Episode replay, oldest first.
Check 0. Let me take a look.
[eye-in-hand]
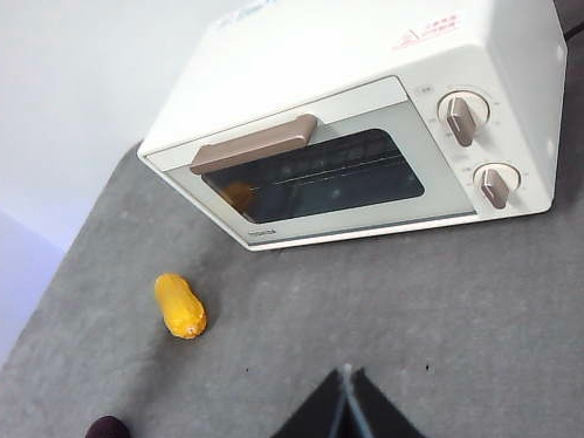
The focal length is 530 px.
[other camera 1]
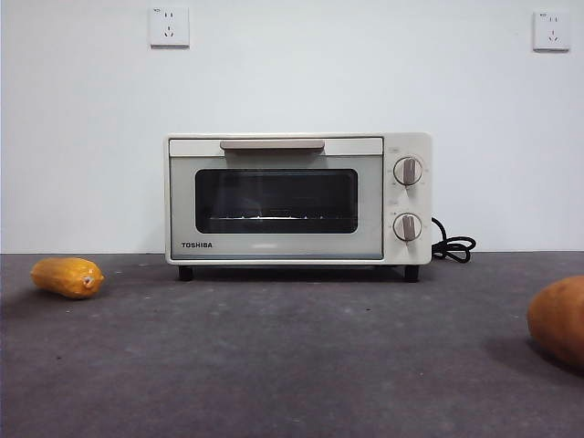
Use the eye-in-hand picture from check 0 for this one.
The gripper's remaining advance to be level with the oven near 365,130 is 12.8 inches.
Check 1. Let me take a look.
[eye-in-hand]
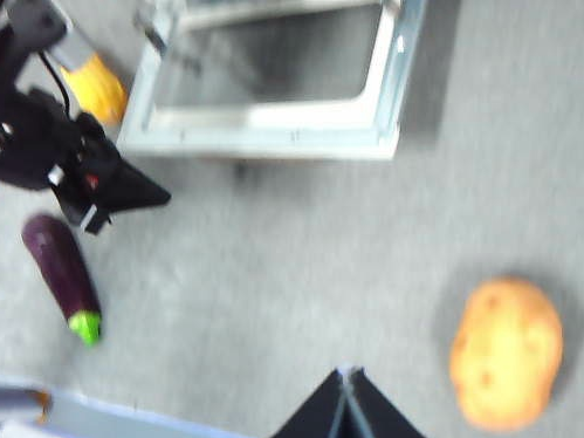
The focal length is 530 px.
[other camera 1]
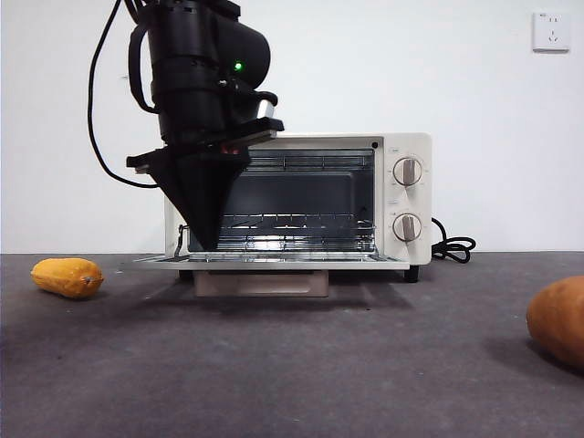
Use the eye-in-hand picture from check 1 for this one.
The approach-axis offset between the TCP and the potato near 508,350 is 6.3 inches.
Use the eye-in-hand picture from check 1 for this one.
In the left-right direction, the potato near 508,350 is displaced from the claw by 3.7 inches right.
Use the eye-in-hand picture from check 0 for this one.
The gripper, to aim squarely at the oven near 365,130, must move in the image up.
